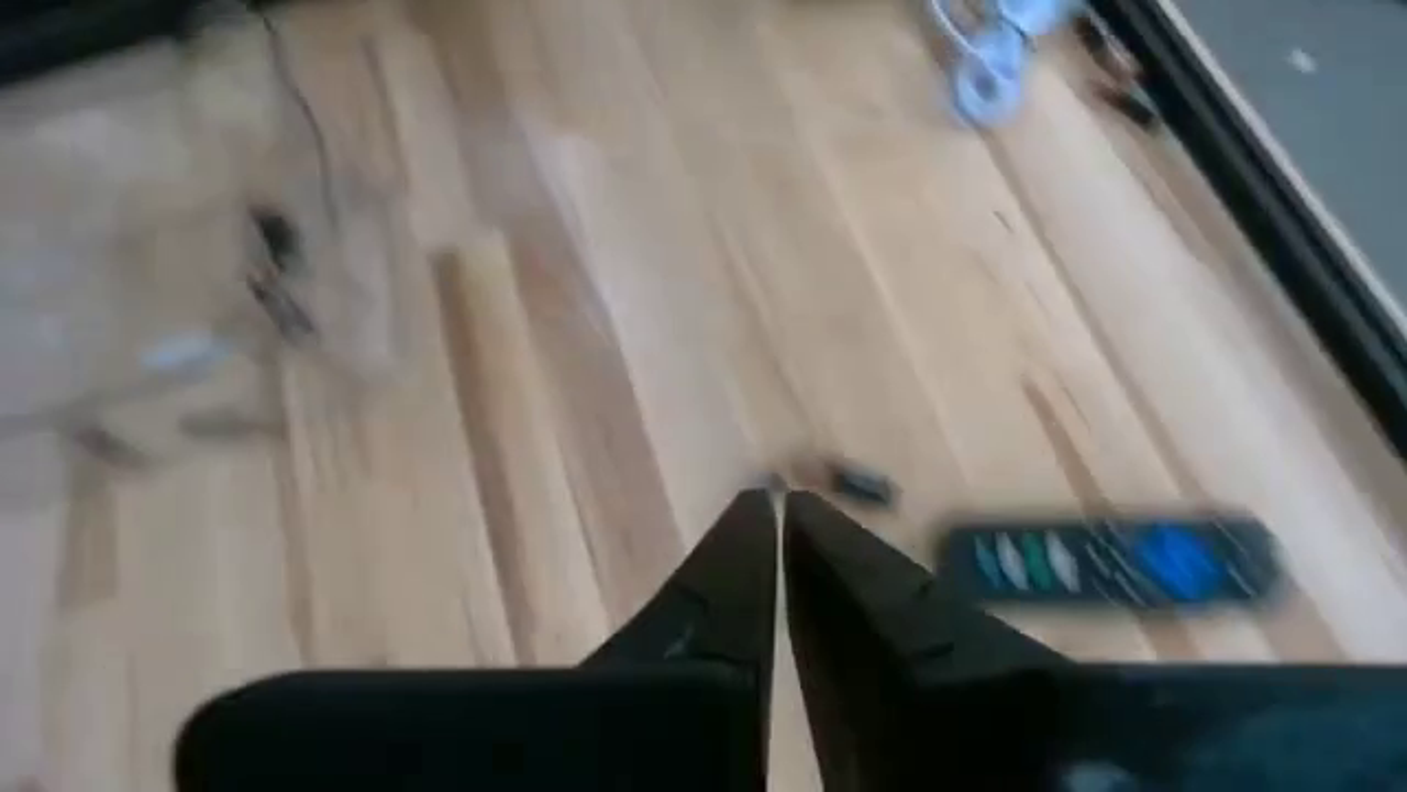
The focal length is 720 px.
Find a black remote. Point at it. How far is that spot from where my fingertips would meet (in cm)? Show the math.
Where the fingertips would meet: at (785, 519), depth: about 10.9 cm
Black remote: at (1131, 562), depth: about 29.7 cm
Ahead = object depth - fingertip depth = 29.7 - 10.9 = 18.8 cm
Right of the fingertips: about 16.3 cm
Down from the fingertips: about 5.0 cm
Distance = sqrt(ahead^2 + right^2 + down^2) = sqrt(18.8^2 + 16.3^2 + 5.0^2) = 25.4 cm
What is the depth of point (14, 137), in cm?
44.4
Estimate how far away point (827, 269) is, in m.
0.375
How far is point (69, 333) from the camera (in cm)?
39.6
